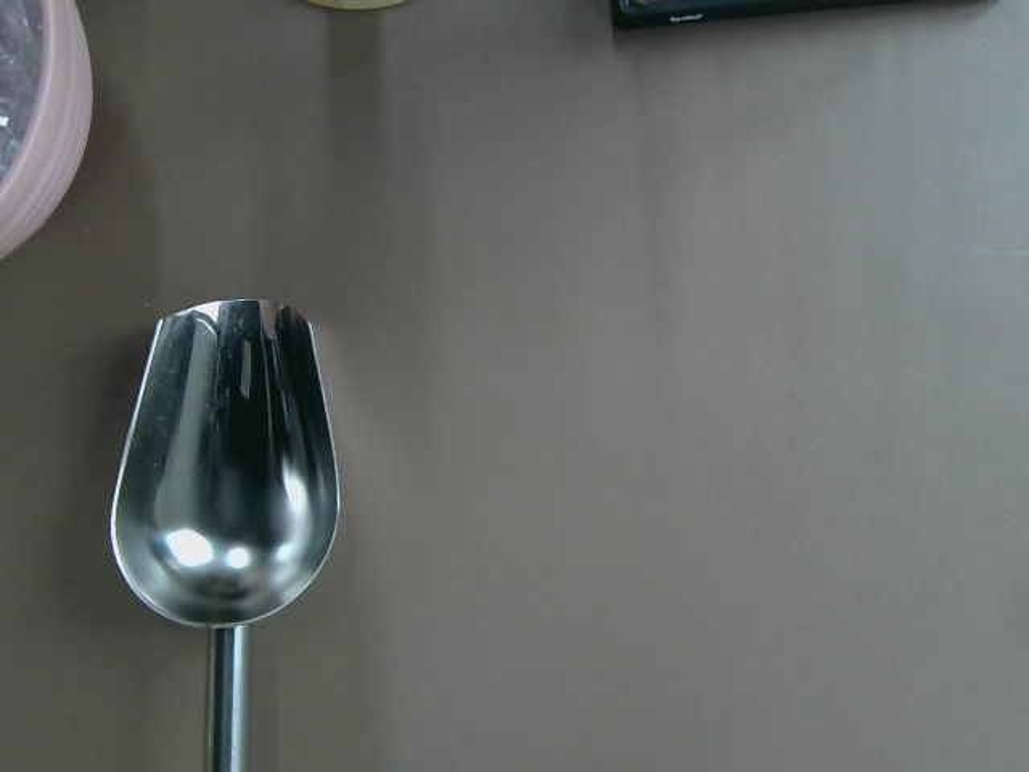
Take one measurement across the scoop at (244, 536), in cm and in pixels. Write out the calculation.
Actual span ≈ 9.3 cm
Endpoints: (113, 510), (326, 553)
Span in the image = sqrt((326 - 113)^2 + (553 - 510)^2) = 217 px
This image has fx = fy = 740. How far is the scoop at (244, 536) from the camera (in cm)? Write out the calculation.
Depth = focal length * actual span / span in the image = 740 * 9.3 / 217 = 31.7 cm
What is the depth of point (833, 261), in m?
0.375
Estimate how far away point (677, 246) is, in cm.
37.1
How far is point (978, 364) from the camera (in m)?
0.380
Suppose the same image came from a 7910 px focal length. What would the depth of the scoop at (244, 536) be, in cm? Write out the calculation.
Depth = focal length * actual span / span in the image = 7910 * 9.3 / 217 = 339.0 cm
